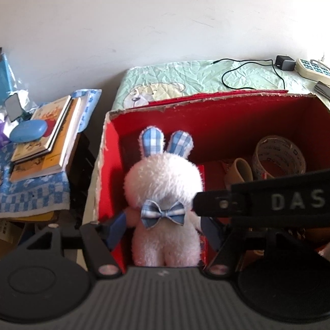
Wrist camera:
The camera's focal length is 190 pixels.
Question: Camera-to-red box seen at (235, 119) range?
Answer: 0.228 m

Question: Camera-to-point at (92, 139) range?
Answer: 0.799 m

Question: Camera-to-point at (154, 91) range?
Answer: 0.444 m

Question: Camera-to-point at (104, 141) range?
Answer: 0.183 m

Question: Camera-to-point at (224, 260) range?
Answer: 0.065 m

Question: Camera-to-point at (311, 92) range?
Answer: 0.391 m

